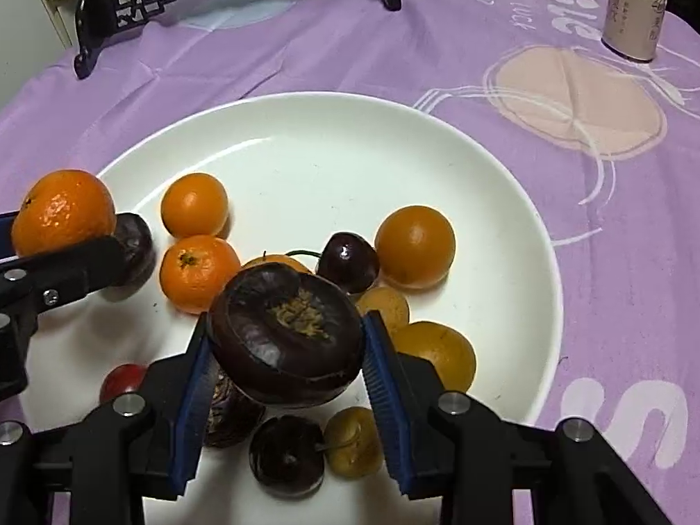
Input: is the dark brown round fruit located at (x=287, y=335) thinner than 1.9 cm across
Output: No.
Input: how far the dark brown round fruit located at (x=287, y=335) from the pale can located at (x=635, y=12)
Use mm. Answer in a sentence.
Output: The distance of the dark brown round fruit located at (x=287, y=335) from the pale can located at (x=635, y=12) is about 440 mm.
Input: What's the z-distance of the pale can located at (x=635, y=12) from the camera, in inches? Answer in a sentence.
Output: The z-distance from the camera to the pale can located at (x=635, y=12) is 11.0 in.
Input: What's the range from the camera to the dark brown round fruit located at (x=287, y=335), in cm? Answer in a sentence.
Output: The depth of the dark brown round fruit located at (x=287, y=335) is 10.0 cm.
